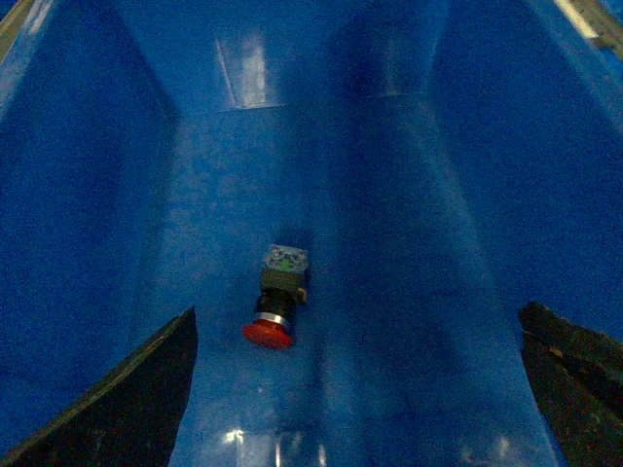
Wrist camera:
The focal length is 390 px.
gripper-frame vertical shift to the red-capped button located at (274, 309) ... down: 12.2 cm
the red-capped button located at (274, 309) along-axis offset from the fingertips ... 15.1 cm
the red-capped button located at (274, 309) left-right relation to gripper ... left
